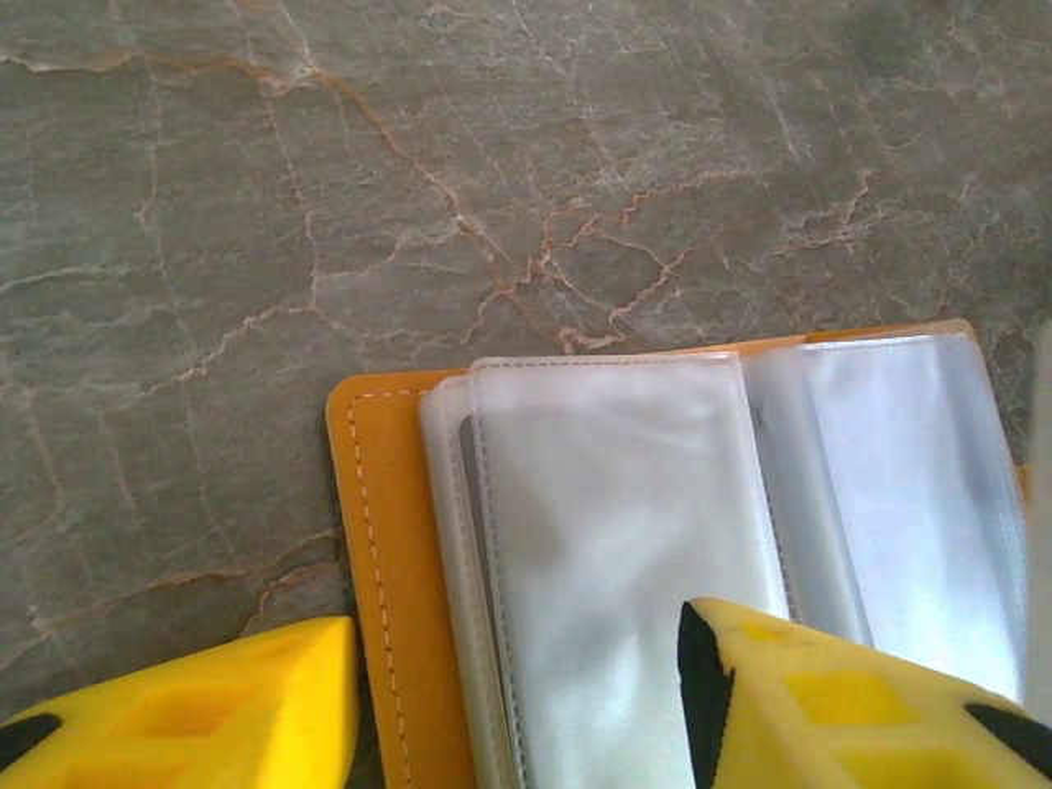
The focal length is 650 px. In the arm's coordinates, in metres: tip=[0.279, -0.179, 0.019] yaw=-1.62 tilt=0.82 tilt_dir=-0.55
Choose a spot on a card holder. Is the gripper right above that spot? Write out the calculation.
Card holder: pixel (375, 561)
Where the gripper would land: (523, 634)
Gap right in the image ≈ -0.021 m
Gap up in the image ≈ 0.010 m
Image right, in the arm's axes = (cos(yaw), sin(yaw)) = (cos(-1.62), sin(-1.62)) = (-0.049, -0.999)
Image up, in the arm's axes = (-sin(yaw), cos(yaw)) = (0.999, -0.049)
Move = gap right · image right + gap up · image up = -0.021 · (-0.049, -0.999) + 0.010 · (0.999, -0.049) = (0.011, 0.020) m
Target = tip + move = (0.279, -0.179) + (0.011, 0.020) = (0.290, -0.159) m
Length of the move = √(0.011² + 0.020²) = 0.023 m
Lined up (within 0.02 m)? 0.023 ≥ 0.02, so no
